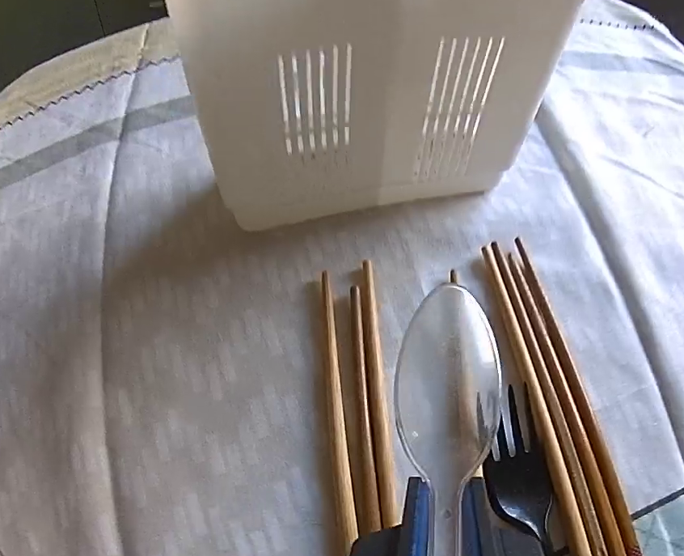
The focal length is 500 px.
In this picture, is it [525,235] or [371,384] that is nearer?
[371,384]

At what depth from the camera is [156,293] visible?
0.217 m

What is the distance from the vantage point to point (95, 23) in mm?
1317

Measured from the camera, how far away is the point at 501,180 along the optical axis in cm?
24.6

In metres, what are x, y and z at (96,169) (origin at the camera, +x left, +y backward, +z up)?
(0.144, -0.262, 0.068)

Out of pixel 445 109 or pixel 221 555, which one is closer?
pixel 221 555

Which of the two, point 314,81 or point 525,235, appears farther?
point 525,235

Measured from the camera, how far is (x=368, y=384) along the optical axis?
189mm

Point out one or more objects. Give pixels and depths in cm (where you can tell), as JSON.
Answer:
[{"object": "clear spoon", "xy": [449, 361]}, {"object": "white holder", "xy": [379, 45], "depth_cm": 15.2}]

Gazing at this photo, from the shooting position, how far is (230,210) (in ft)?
0.709

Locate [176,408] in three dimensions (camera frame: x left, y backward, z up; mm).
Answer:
(69, -190, -49)

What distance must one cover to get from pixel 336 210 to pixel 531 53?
0.111 meters

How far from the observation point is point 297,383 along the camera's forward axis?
19.3cm

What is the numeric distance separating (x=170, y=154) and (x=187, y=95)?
53 millimetres

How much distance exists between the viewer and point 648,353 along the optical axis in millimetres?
194

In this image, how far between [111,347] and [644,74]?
1.291 feet

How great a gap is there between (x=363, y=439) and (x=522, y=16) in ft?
0.531

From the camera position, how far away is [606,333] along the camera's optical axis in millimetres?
201
